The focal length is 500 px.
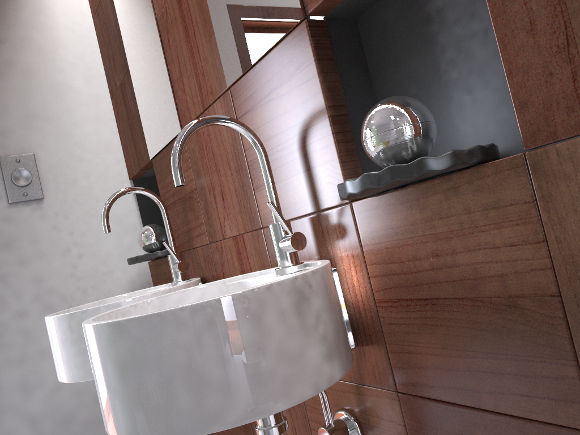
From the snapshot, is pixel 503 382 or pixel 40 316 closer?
pixel 503 382

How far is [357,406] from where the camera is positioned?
918 millimetres

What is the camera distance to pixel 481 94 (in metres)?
0.72

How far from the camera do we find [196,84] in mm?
1248

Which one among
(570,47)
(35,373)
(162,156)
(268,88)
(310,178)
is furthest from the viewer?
(35,373)

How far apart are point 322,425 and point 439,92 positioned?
0.69 m

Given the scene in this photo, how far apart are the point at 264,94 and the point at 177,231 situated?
704mm

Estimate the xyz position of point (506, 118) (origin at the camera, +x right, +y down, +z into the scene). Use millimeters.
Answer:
(300, -137, 695)

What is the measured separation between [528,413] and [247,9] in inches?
32.6

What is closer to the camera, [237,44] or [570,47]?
[570,47]

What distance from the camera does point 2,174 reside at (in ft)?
5.54

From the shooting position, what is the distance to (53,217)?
1757 millimetres

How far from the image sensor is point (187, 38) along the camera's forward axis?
1240 mm

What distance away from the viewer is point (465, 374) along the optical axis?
2.25 ft

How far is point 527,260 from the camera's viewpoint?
579mm

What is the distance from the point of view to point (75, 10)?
6.26ft

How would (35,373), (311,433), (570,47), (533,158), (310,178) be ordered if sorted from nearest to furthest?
(570,47)
(533,158)
(310,178)
(311,433)
(35,373)

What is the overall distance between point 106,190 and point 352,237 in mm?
1294

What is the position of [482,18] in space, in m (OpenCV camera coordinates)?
(0.27, -0.28, 0.70)

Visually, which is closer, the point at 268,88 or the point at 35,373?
the point at 268,88

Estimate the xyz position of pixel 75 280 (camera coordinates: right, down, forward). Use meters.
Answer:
(-0.75, 0.22, 1.76)

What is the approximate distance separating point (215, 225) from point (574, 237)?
922 millimetres

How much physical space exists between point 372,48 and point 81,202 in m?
1.31
